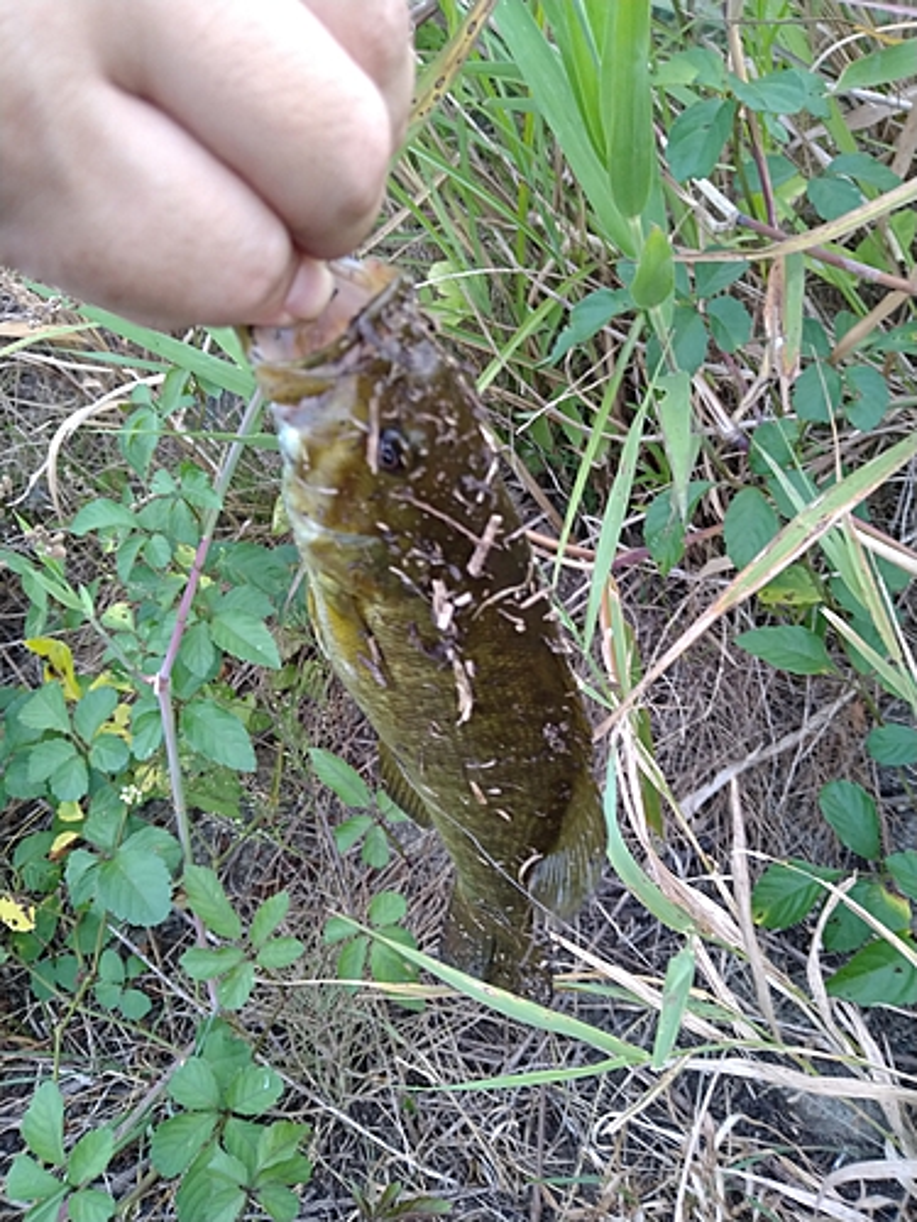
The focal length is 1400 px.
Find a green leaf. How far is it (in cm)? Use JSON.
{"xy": [788, 648], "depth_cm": 72.9}
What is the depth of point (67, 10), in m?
0.380
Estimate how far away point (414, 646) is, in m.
0.600
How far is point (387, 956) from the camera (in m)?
0.711
